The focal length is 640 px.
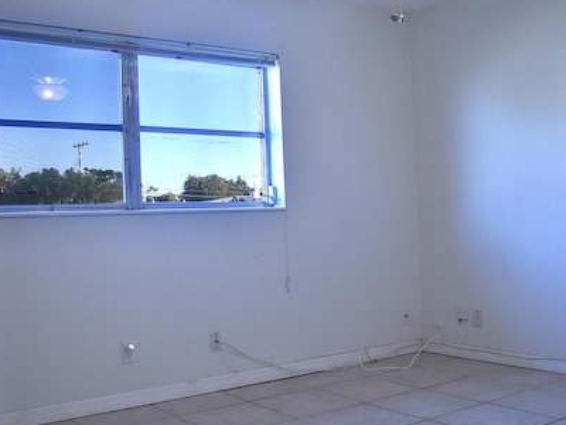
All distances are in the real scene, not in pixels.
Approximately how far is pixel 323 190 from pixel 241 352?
3.88 ft

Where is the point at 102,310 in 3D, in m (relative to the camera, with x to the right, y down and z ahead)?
(-0.95, 0.52, 3.37)

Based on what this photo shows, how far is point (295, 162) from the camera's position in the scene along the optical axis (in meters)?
4.13

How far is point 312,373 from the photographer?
13.5ft

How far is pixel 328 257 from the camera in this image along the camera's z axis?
4256 millimetres

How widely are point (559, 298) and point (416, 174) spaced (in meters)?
1.36

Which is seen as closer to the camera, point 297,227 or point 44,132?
point 44,132

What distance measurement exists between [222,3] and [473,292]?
2.49 metres

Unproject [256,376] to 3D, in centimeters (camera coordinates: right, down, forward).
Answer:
(-16, 99, 389)

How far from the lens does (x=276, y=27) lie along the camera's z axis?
408cm

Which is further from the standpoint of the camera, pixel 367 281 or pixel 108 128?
pixel 367 281

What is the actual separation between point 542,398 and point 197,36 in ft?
9.02

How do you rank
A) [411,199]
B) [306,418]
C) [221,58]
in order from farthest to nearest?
[411,199] → [221,58] → [306,418]

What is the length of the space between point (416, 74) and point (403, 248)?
4.20ft

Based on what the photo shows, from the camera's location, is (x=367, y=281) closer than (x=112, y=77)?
No

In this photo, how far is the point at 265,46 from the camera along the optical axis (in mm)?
4028

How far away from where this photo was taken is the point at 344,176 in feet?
14.3

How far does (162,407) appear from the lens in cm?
343

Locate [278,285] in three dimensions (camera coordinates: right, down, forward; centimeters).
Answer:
(-3, 45, 400)

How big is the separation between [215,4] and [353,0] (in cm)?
106

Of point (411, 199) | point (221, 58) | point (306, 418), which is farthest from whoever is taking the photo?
point (411, 199)

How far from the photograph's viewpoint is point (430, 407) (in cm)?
327

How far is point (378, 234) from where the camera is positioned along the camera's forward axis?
14.8 ft
